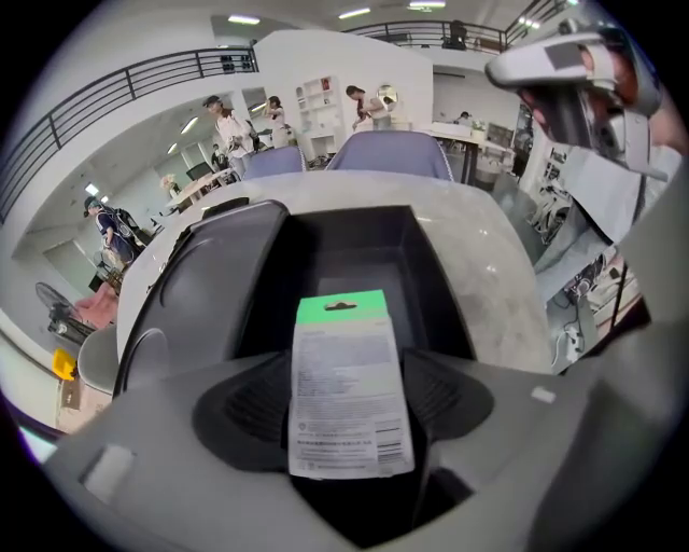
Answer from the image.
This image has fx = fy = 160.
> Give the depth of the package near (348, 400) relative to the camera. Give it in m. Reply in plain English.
The camera is 0.076m from the package near (348, 400).
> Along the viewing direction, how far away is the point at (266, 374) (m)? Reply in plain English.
It's roughly 0.061m from the lens.
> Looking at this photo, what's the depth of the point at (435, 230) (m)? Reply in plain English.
I'd estimate 0.199m.
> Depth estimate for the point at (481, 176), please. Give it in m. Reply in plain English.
I'd estimate 1.703m.
